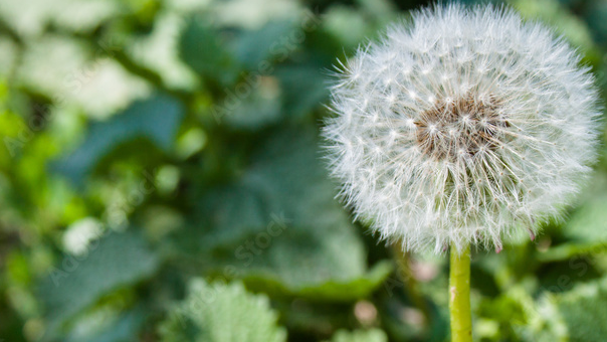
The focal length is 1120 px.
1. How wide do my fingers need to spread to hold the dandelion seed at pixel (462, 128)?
50 millimeters
